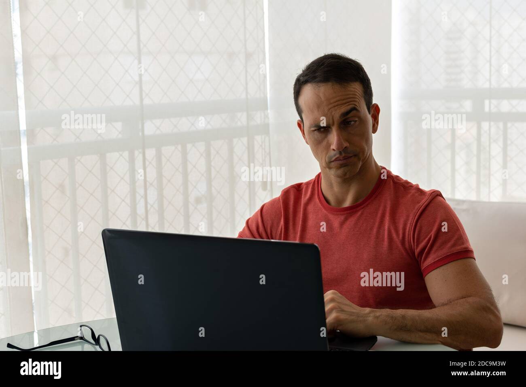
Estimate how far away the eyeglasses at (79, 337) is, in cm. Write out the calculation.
Opposite edges: (7, 343), (110, 344)
True size ≈ 23.7 cm
Size in the image = √((110 − 7)² + (344 − 343)²) = 103 px
Focal length ≈ 560 px
Distance from the camera = focal length × true size ÷ size in the image = 560 × 23.7 ÷ 103 = 128.9 cm
